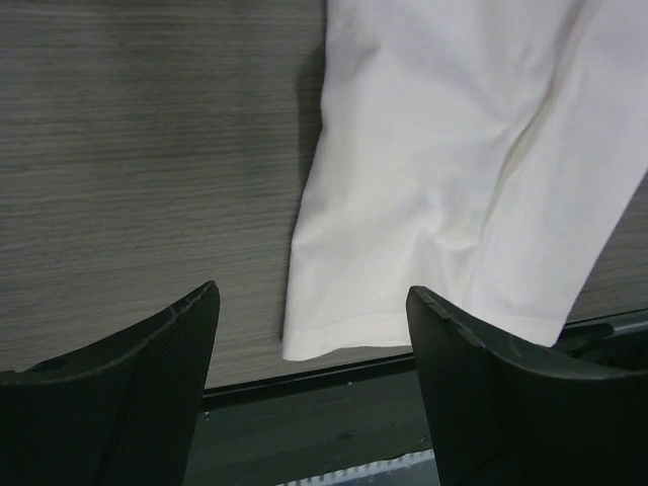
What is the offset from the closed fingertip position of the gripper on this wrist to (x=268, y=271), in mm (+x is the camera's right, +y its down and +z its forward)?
(-31, -2, 92)

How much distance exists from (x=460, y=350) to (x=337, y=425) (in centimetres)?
25.5

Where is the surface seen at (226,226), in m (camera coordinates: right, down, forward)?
(-0.055, -0.010, 0.221)

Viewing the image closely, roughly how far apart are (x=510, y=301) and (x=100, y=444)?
0.997 ft

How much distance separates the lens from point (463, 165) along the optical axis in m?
0.24

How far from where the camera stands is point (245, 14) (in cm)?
17.6

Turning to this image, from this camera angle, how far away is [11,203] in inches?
7.38

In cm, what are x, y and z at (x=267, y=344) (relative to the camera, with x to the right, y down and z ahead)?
(-3.8, 6.7, 26.7)

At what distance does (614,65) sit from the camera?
0.764 ft

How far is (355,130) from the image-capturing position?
214 millimetres

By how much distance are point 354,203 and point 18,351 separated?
211 mm

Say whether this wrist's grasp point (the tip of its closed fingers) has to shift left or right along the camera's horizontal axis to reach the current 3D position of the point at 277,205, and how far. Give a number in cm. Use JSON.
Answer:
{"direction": "left", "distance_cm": 2.3}

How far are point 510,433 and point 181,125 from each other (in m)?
0.18

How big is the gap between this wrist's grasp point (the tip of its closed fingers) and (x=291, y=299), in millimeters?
105

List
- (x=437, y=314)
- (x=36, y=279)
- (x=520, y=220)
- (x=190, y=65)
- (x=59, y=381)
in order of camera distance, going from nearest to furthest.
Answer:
(x=59, y=381)
(x=437, y=314)
(x=190, y=65)
(x=36, y=279)
(x=520, y=220)

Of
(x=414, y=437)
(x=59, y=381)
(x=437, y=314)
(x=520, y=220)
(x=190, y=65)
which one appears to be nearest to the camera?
(x=59, y=381)

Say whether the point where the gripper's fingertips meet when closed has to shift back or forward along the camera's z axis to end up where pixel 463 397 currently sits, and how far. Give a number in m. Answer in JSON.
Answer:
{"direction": "back", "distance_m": 0.054}

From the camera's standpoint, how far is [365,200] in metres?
0.24

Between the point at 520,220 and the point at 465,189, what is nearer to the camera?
the point at 465,189

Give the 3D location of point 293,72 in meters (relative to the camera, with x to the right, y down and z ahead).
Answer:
(-0.015, -0.084, 0.193)

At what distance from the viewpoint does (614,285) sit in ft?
1.10

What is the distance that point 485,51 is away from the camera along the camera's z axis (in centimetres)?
21.0

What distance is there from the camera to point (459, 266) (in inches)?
10.97

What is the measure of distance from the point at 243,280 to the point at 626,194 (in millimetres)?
280

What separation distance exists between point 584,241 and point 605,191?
4.0 centimetres

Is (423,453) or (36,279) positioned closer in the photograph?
(36,279)

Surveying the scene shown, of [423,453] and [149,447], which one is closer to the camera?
[149,447]
